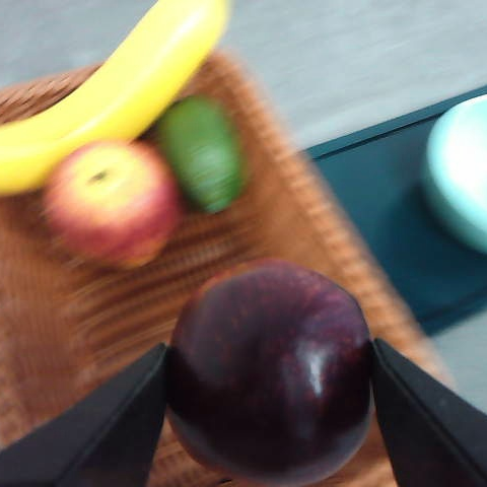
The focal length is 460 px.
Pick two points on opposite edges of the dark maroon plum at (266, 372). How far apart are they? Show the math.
Physical span ~ 4.9 cm
Opposite edges: (167, 372), (368, 372)
Span in pixels = 368 - 167 = 201 px
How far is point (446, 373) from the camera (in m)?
0.297
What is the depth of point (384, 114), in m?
0.395
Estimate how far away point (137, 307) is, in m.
0.292
